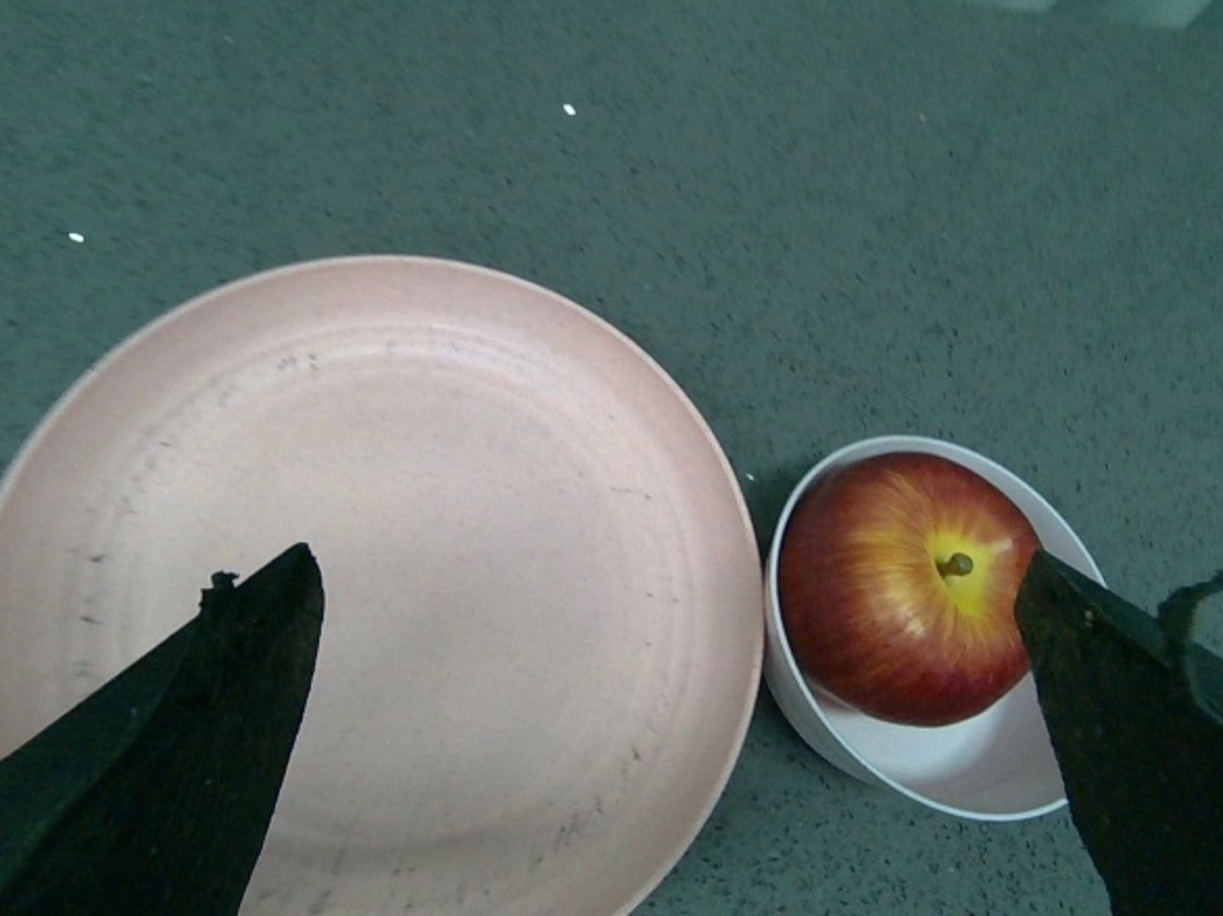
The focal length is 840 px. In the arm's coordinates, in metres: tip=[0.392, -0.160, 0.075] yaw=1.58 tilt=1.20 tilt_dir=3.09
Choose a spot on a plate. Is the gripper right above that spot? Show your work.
Plate: pixel (514, 499)
Where the gripper would land: (509, 862)
Gap right in the image ≈ -0.007 m
Gap up in the image ≈ 0.110 m
Image right, in the arm's axes = (cos(yaw), sin(yaw)) = (cos(1.58), sin(1.58)) = (-0.009, 1.000)
Image up, in the arm's axes = (-sin(yaw), cos(yaw)) = (-1.000, -0.009)
Move = gap right × image right + gap up × image up = -0.007 × (-0.009, 1.000) + 0.110 × (-1.000, -0.009) = (-0.110, -0.008) m
New position = tip + move = (0.392, -0.160) + (-0.110, -0.008) = (0.282, -0.168) m
Length of the move = √((-0.110)² + (-0.008)²) = 0.110 m
Lined up (within 0.02 m)? 0.110 ≥ 0.02, so no
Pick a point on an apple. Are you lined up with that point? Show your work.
Apple: pixel (904, 560)
Where the gripper would land: (509, 862)
Gap right in the image ≈ 0.098 m
Gap up in the image ≈ 0.067 m
Image right, in the arm's axes = (cos(yaw), sin(yaw)) = (cos(1.58), sin(1.58)) = (-0.009, 1.000)
Image up, in the arm's axes = (-sin(yaw), cos(yaw)) = (-1.000, -0.009)
Move = gap right × image right + gap up × image up = 0.098 × (-0.009, 1.000) + 0.067 × (-1.000, -0.009) = (-0.068, 0.097) m
New position = tip + move = (0.392, -0.160) + (-0.068, 0.097) = (0.324, -0.063) m
Length of the move = √((-0.068)² + 0.097²) = 0.118 m
Lined up (within 0.02 m)? 0.118 ≥ 0.02, so no
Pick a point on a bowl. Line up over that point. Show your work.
Bowl: pixel (900, 758)
Where the gripper would land: (509, 862)
Gap right in the image ≈ 0.123 m
Gap up in the image ≈ 0.034 m
Image right, in the arm's axes = (cos(yaw), sin(yaw)) = (cos(1.58), sin(1.58)) = (-0.009, 1.000)
Image up, in the arm's axes = (-sin(yaw), cos(yaw)) = (-1.000, -0.009)
Move = gap right × image right + gap up × image up = 0.123 × (-0.009, 1.000) + 0.034 × (-1.000, -0.009) = (-0.035, 0.123) m
New position = tip + move = (0.392, -0.160) + (-0.035, 0.123) = (0.357, -0.037) m
Length of the move = √((-0.035)² + 0.123²) = 0.128 m
Lined up to begin with (within 0.02 m)? 0.128 ≥ 0.02, so no
